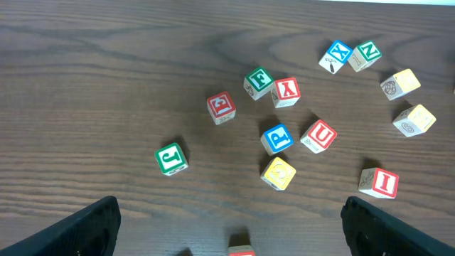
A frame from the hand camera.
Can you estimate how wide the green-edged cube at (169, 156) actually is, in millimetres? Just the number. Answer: 31
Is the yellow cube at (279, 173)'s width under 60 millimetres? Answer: Yes.
